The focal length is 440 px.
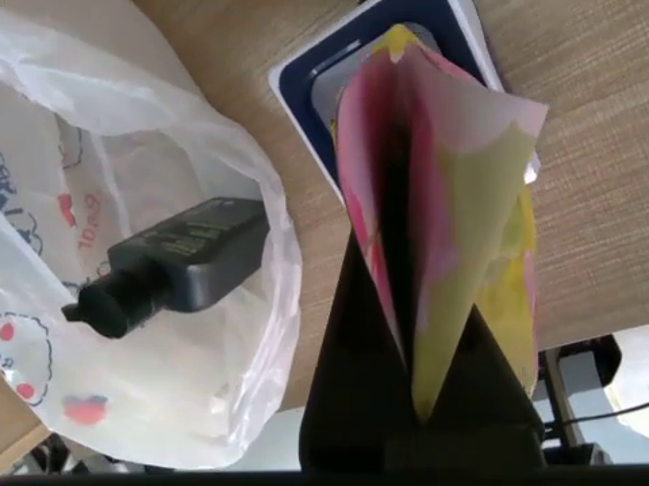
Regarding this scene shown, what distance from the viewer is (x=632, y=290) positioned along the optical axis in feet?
0.79

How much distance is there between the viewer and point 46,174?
34.8 cm

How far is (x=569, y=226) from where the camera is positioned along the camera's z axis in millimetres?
239

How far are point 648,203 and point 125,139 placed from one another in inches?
13.48

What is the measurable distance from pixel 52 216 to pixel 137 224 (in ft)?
0.20

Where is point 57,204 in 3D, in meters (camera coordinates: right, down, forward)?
(-0.209, -0.030, 0.355)

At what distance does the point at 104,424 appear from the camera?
322 mm

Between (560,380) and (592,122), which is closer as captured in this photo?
(592,122)

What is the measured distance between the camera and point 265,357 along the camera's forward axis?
10.86 inches

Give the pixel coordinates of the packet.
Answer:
(438,223)

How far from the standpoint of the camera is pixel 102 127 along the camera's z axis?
310 mm

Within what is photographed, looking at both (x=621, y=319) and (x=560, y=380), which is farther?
(x=560, y=380)

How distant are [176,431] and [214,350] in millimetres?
65

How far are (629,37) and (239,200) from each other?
24.1 cm

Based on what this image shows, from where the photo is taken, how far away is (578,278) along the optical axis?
9.82 inches

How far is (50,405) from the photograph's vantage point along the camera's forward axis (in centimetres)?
30.8

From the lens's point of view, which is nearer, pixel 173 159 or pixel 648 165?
pixel 648 165

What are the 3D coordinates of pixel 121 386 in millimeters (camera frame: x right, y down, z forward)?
(-153, 109, 339)

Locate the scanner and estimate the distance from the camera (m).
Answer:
[323, 103], 0.202 m
